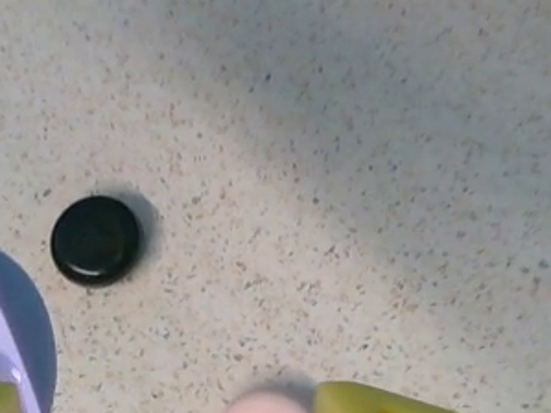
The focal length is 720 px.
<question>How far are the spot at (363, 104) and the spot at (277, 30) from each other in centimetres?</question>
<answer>7.0</answer>
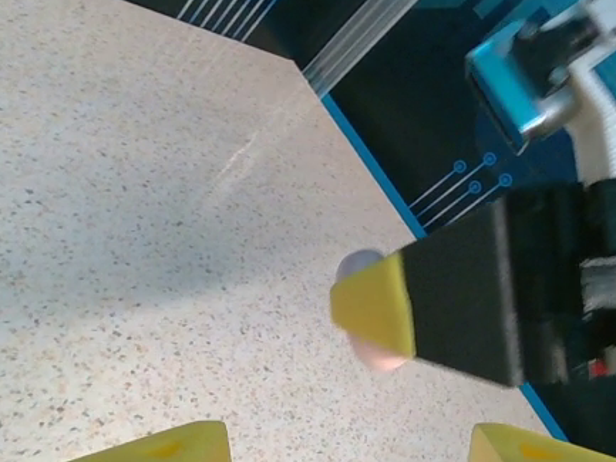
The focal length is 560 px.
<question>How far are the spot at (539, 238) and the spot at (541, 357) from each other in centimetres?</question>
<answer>3.7</answer>
